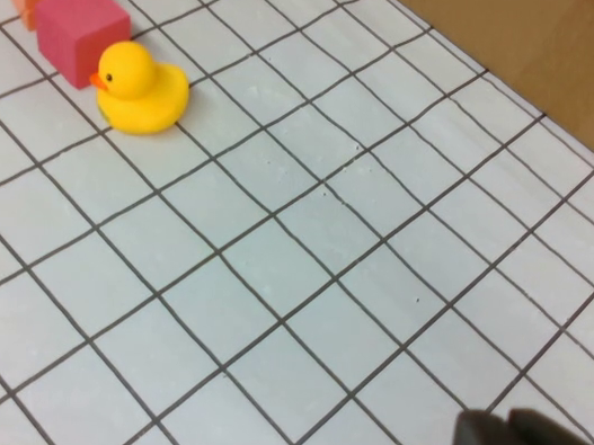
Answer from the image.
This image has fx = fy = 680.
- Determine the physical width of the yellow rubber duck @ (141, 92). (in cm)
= 5
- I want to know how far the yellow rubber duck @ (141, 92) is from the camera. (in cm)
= 36
